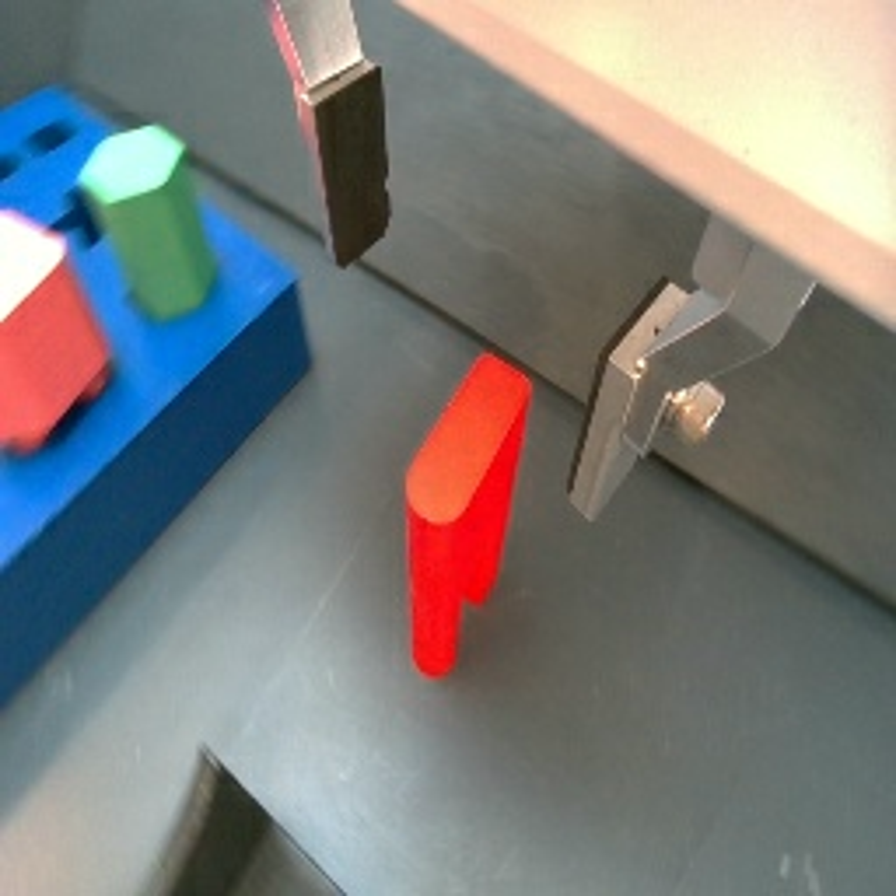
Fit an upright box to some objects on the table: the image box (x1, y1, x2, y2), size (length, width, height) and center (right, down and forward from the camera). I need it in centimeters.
red plastic block: [406, 354, 532, 676], [5.3, 2.2, 10.1], [0.5, 2.8, 20.9] cm

